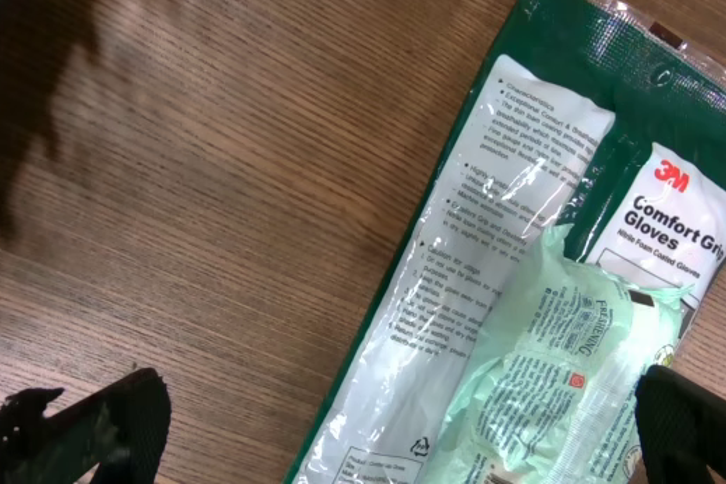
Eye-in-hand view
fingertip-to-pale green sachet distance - 8 centimeters.
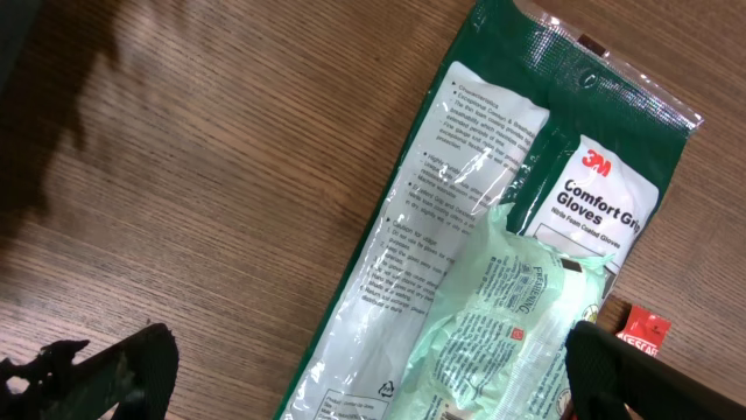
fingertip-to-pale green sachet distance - 8 centimeters.
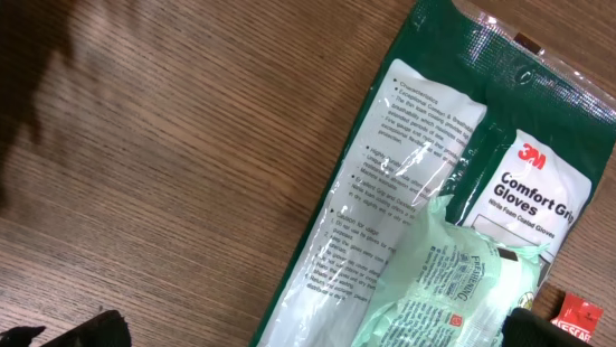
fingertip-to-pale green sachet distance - 8 centimeters.
